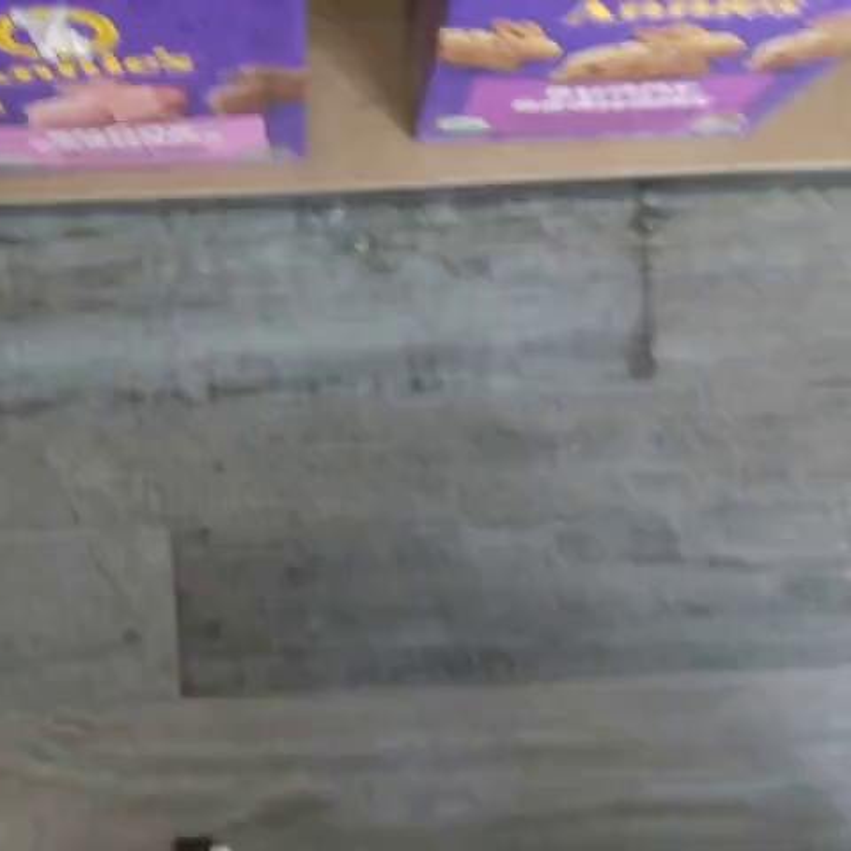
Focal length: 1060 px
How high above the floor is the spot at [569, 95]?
about 13.5cm
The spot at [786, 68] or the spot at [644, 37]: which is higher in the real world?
the spot at [644, 37]
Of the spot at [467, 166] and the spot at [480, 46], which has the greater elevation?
the spot at [480, 46]
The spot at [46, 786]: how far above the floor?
about 0.0cm
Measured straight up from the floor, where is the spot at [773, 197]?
about 0.0cm
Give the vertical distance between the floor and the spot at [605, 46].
about 18.2cm
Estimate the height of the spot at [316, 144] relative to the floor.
about 7.1cm
